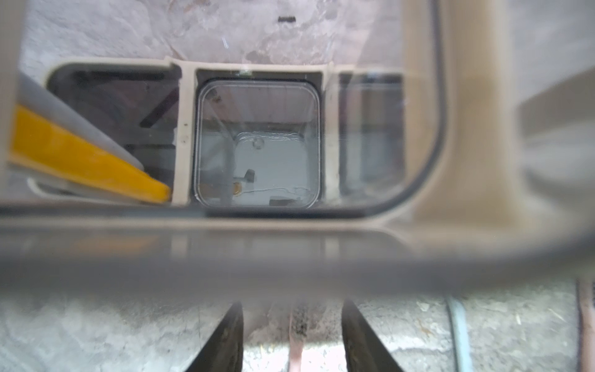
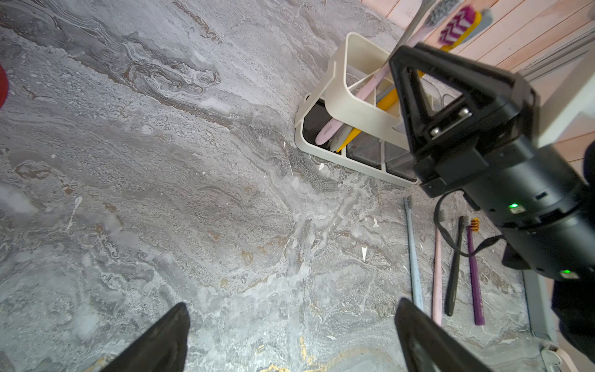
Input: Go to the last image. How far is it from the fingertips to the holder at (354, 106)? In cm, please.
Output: About 17.9 cm straight-line.
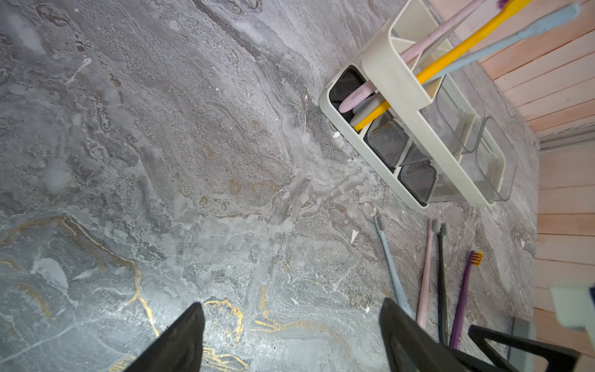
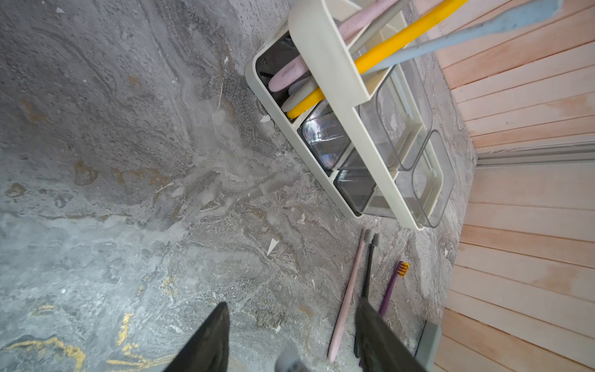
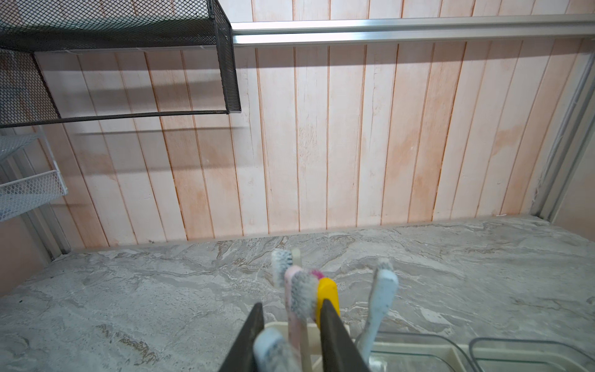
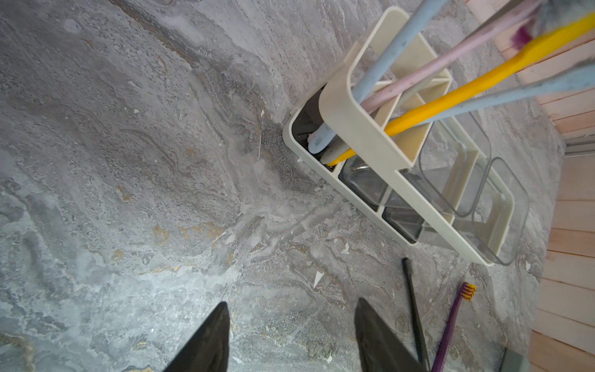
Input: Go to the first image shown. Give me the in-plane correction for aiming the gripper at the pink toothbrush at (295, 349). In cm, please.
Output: Shift it 0.2 cm to the right and 3.4 cm down.
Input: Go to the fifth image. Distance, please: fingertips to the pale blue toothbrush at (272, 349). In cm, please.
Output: I'd put it at 3.1 cm.
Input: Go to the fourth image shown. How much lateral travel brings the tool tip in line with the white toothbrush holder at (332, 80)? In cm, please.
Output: Should be 2.7 cm to the right.
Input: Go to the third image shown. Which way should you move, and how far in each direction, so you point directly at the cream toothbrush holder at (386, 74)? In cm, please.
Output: Roughly 8.6 cm to the right and 9.0 cm up.
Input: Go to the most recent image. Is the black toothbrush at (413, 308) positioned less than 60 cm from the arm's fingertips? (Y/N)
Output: Y
